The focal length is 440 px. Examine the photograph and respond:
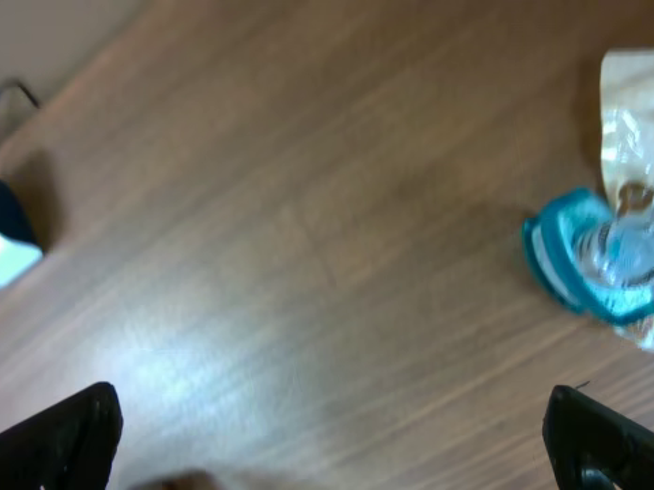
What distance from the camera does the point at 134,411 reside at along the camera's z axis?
0.459 metres

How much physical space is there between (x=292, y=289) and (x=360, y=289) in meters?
0.065

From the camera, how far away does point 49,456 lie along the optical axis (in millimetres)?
73

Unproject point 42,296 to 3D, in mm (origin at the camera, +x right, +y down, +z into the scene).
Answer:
(-326, 59, 507)

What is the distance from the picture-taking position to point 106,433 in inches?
3.56

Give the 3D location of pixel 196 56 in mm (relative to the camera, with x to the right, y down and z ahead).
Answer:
(-137, -199, 464)

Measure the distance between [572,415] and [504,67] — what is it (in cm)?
35.6

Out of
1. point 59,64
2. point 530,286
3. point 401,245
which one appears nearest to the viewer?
point 530,286

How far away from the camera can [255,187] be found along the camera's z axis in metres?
0.434

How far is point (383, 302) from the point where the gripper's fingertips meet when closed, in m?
0.298

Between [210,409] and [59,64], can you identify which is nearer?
[210,409]

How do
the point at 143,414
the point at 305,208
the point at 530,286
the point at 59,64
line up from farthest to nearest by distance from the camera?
1. the point at 59,64
2. the point at 143,414
3. the point at 305,208
4. the point at 530,286

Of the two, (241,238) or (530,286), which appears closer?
(530,286)

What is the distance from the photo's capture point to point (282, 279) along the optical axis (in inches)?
16.48

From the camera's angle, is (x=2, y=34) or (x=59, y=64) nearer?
(x=2, y=34)

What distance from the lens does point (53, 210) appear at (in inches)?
20.09

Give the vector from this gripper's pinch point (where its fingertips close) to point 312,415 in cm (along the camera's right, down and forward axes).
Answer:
(-1.4, 12.1, 30.7)

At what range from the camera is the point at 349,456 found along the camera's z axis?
0.389m

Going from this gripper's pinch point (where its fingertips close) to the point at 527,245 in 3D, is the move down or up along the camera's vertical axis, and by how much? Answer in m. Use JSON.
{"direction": "up", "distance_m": 0.034}

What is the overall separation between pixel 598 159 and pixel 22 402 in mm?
637

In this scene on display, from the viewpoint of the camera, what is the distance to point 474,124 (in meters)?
0.375

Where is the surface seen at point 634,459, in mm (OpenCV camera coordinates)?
(47, 33, 67)

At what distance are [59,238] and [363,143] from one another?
0.364m

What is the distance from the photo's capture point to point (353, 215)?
40.2 cm

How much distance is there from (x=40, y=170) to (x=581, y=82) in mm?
571

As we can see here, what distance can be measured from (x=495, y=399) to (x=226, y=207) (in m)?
0.300

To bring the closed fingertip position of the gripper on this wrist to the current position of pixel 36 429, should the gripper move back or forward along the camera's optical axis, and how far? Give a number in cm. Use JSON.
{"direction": "back", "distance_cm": 2.4}
